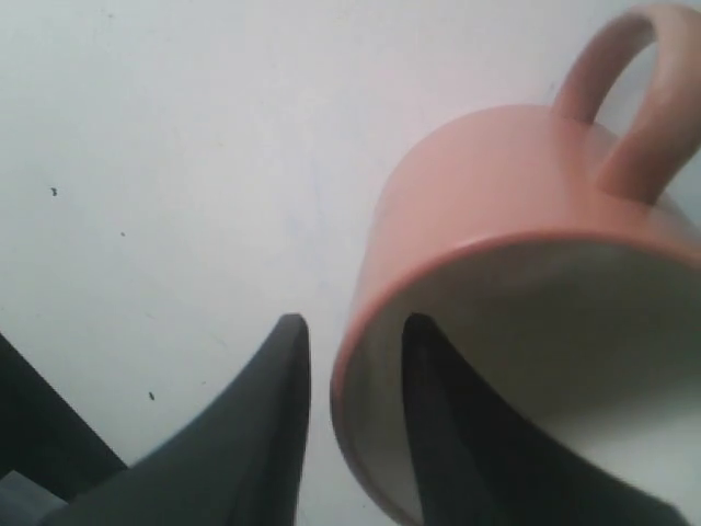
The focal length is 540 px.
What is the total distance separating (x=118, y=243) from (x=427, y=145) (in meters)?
0.120

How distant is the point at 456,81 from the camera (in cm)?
15.5

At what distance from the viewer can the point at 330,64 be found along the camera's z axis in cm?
16.0

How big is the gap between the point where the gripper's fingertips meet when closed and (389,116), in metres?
0.082

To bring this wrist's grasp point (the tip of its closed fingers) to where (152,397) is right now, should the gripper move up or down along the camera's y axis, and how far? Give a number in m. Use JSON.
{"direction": "down", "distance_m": 0.034}

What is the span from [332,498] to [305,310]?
0.089m

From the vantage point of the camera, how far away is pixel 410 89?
0.158m

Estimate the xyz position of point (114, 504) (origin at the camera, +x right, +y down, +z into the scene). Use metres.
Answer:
(-0.027, 0.031, 0.064)

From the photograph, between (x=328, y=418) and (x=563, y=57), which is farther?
(x=328, y=418)

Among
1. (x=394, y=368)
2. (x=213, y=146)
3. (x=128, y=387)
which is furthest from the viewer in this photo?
(x=128, y=387)

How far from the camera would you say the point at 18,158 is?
0.635 ft

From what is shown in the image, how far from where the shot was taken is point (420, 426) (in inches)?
3.42

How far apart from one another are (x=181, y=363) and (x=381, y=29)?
0.480 feet

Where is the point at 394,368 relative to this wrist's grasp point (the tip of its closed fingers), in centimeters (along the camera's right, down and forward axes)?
(1.2, 0.1, 1.8)

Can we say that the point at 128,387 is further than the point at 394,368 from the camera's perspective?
Yes

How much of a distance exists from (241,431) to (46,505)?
36.0cm

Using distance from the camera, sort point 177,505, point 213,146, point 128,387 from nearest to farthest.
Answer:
point 177,505
point 213,146
point 128,387

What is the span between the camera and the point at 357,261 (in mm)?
183

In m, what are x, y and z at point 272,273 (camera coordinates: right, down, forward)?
(-0.027, 0.011, 0.192)

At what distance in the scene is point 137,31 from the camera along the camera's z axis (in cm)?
16.8

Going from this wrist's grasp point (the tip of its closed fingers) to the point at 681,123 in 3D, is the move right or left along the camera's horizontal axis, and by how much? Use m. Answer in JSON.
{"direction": "right", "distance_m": 0.051}

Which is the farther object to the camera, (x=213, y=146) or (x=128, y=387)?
(x=128, y=387)

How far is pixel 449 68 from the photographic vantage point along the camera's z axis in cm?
15.4

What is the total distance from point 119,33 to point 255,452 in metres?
0.144

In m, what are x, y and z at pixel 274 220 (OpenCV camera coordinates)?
(-0.025, -0.007, 0.183)

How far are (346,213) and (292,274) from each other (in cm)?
3.1

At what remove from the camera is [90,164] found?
0.189 m
